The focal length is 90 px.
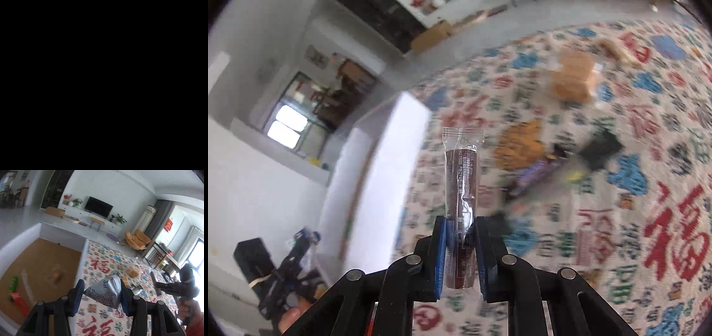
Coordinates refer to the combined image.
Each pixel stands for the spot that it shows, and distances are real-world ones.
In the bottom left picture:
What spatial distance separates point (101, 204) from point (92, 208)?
1.049 ft

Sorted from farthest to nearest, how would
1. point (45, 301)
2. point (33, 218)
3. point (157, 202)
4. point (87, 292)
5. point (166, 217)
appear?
point (157, 202) → point (166, 217) → point (33, 218) → point (45, 301) → point (87, 292)

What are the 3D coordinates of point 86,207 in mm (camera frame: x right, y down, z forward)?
(-496, -1544, 2585)

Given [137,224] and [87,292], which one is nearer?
[87,292]

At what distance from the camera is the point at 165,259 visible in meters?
1.882

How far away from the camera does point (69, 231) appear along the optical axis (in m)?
0.417

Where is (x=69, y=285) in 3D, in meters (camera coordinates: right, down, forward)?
(-0.121, 0.118, 0.285)

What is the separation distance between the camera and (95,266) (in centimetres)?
45.5

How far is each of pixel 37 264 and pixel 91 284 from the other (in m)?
0.251

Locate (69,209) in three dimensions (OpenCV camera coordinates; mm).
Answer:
(-1052, -1471, 2453)

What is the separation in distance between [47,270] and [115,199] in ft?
9.802

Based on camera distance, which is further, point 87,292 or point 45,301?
point 45,301

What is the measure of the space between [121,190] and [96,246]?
280.0 cm

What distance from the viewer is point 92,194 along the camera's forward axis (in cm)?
238.4

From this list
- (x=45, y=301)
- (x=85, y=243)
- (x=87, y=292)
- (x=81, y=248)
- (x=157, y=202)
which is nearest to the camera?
(x=87, y=292)

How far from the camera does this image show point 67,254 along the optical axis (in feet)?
1.360

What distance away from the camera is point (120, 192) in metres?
2.346

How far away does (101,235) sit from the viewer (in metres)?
2.418

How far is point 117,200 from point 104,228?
1.121 meters

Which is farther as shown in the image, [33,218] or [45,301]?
[33,218]

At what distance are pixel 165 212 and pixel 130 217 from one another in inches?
52.19

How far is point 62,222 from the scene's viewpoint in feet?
6.859

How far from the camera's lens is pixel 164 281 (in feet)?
2.508
